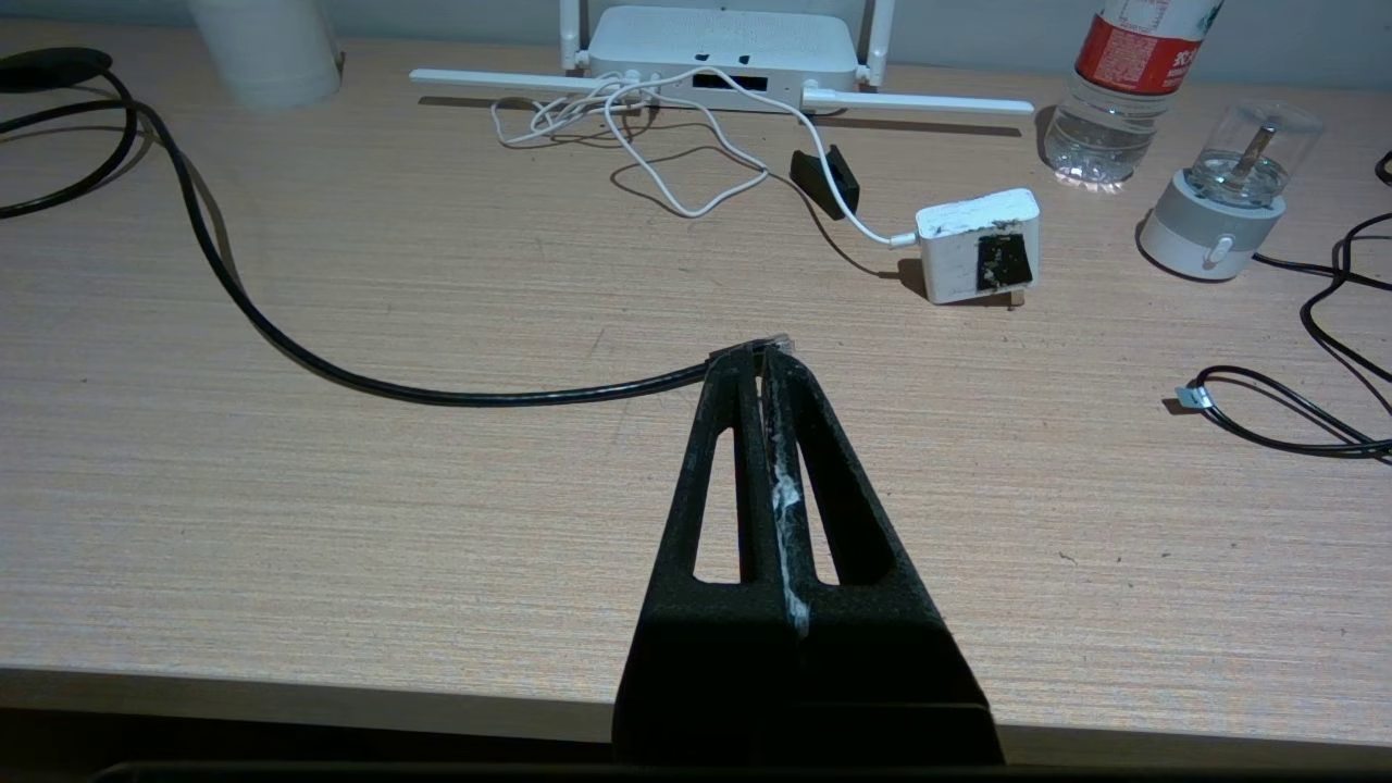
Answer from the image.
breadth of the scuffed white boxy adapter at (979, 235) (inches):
2
